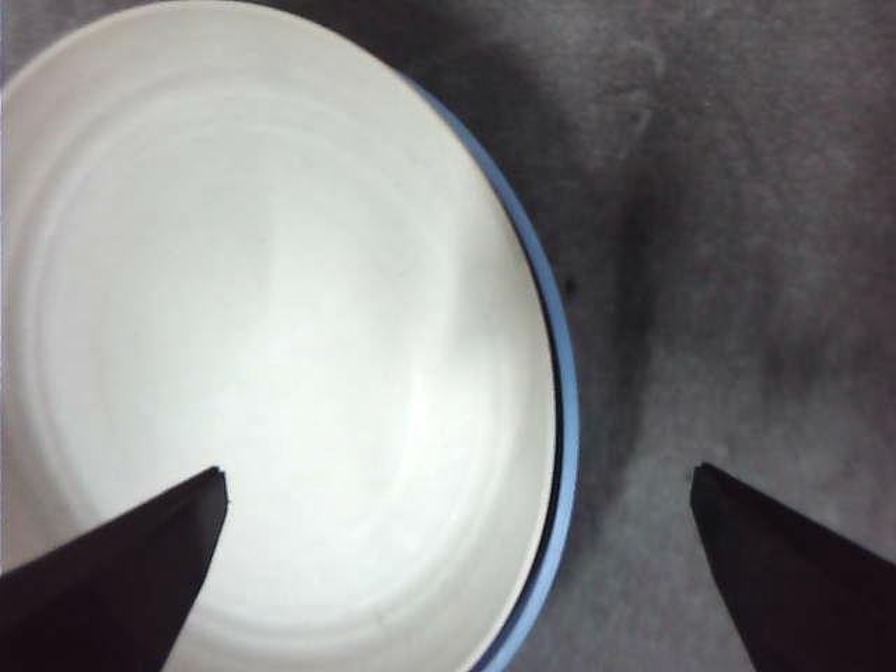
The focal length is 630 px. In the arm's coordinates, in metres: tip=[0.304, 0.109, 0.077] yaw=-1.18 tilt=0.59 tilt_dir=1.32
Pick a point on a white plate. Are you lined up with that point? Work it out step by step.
White plate: pixel (282, 338)
Spot straight below the gripper: (525, 454)
Error right in the image ≈ -0.084 m
Error up in the image ≈ 0.025 m
Image right, in the arm's axes = (cos(yaw), sin(yaw)) = (cos(-1.18), sin(-1.18)) = (0.381, -0.925)
Image up, in the arm's axes = (-sin(yaw), cos(yaw)) = (0.925, 0.381)
Move = error right × image right + error up × image up = -0.084 × (0.381, -0.925) + 0.025 × (0.925, 0.381) = (-0.009, 0.087) m
Target = tip + move = (0.304, 0.109) + (-0.009, 0.087) = (0.295, 0.196) m
Length of the move = √((-0.009)² + 0.087²) = 0.087 m
Lined up (within 0.02 m)? 0.087 ≥ 0.02, so no
